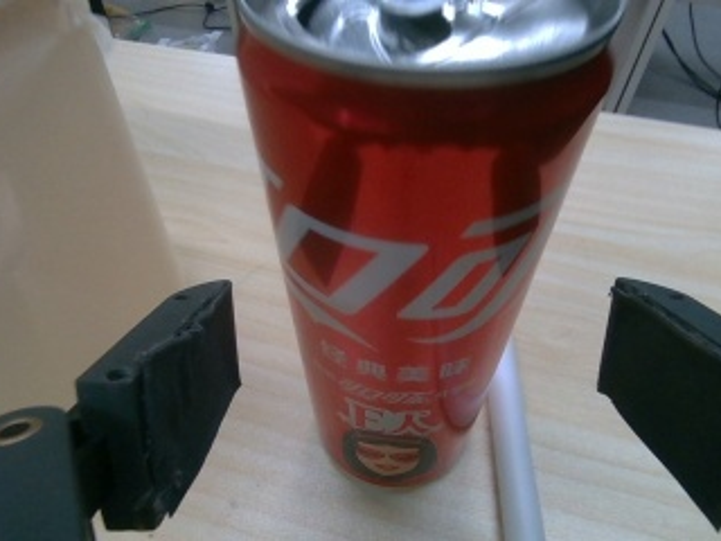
The photo places pixel 692,50 at a depth of 1.7 m.
Of pixel 717,28 and pixel 334,244, the camera is farther from pixel 717,28.
Pixel 672,30 lies at roughly 1.7 m from the camera.
In this image, the depth of pixel 692,118 is roughly 1.4 m.
